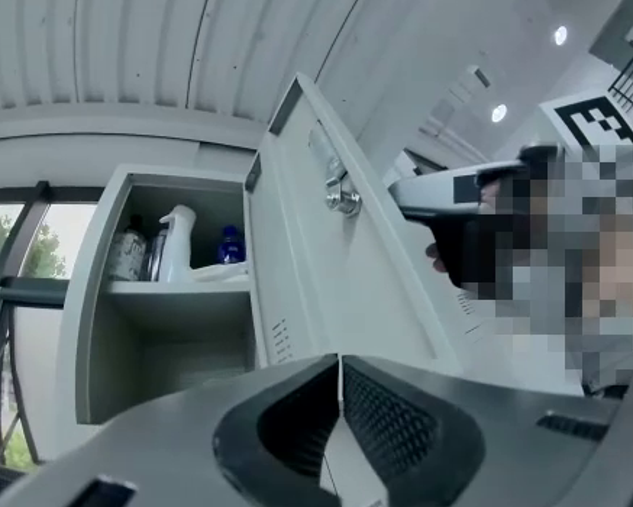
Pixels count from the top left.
white spray bottle visible?
yes
At what distance from the camera does the spot at pixel x=209, y=155 appear?
1.160 meters
Is the spot at pixel x=260, y=306 farther from the camera than the blue container, or is it the other way around?
the blue container
How far is the spot at pixel x=471, y=94 from me, looking through this camera?
3.391 meters
